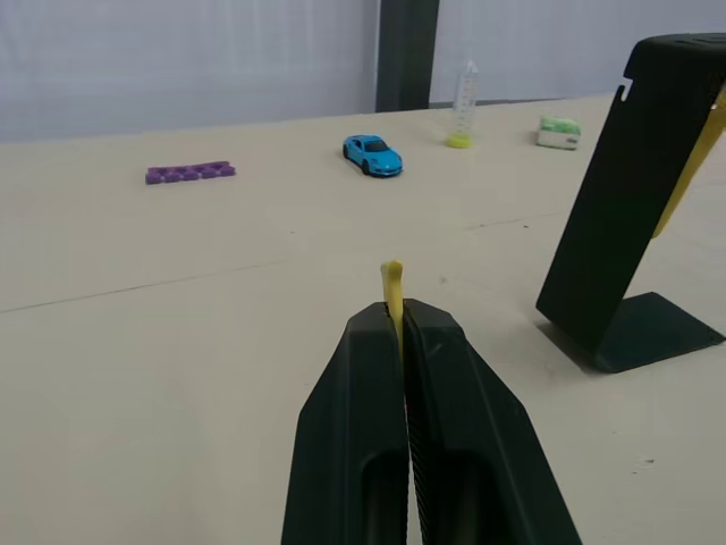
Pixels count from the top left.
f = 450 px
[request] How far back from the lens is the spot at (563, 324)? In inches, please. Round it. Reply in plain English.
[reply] It's roughly 11 inches from the lens.
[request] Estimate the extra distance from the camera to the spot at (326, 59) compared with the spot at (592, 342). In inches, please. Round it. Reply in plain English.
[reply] Approximately 24 inches.
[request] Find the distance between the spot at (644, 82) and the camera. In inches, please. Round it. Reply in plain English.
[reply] Estimated at 8 inches.
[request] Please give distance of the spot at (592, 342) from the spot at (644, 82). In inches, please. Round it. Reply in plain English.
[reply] It's about 5 inches.
